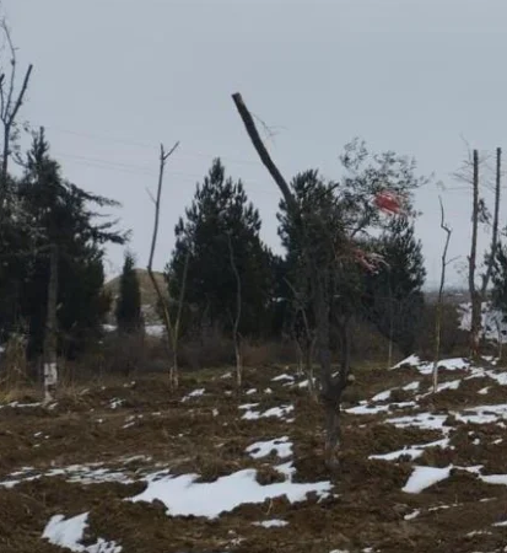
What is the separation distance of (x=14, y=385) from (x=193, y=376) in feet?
23.1

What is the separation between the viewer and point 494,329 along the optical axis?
116 ft

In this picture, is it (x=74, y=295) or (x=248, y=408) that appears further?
(x=74, y=295)

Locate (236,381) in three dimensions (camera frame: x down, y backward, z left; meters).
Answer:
(2.54, -20.72, 0.42)

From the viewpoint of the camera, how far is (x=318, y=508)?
21.1 ft

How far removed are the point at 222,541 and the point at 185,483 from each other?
2175 mm

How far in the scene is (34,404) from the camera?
17764mm

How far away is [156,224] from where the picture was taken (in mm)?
20230

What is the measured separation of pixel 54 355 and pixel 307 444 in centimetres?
1234

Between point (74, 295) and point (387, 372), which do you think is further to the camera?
point (74, 295)

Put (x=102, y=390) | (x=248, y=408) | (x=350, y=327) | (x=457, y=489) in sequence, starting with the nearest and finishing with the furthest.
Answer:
(x=457, y=489) → (x=350, y=327) → (x=248, y=408) → (x=102, y=390)

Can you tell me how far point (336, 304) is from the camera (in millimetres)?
9038

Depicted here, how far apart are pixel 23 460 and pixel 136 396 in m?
8.33

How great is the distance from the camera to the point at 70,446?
37.2 ft

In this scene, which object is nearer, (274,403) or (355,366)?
(274,403)

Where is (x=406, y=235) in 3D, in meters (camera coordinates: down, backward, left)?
(-1.60, -33.33, -5.99)

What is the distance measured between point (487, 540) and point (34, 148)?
24.7 m

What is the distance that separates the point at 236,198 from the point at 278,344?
5799 millimetres

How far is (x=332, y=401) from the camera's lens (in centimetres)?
785

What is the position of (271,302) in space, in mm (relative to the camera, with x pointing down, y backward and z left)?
(1032, -33461, -720)

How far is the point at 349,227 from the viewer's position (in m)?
9.38

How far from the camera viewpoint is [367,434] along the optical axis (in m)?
9.45

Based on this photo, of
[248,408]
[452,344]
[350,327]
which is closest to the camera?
[350,327]
